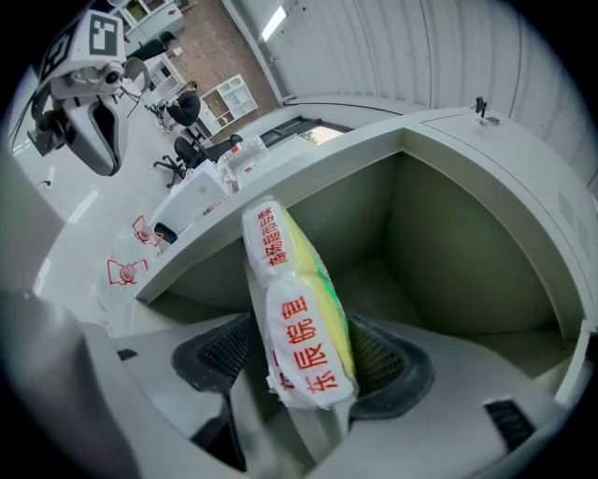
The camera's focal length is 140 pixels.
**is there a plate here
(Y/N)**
N

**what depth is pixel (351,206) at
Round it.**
20 cm

